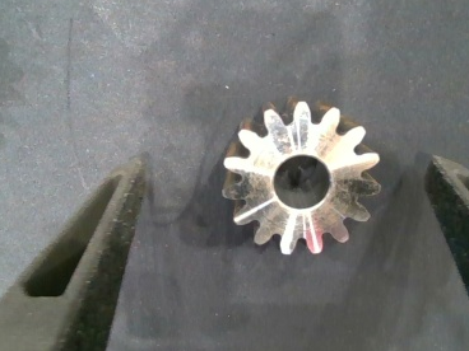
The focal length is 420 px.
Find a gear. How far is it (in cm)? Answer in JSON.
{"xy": [297, 182], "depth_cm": 11.9}
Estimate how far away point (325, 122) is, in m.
0.105
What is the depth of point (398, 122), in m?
0.129
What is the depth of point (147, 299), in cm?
15.0
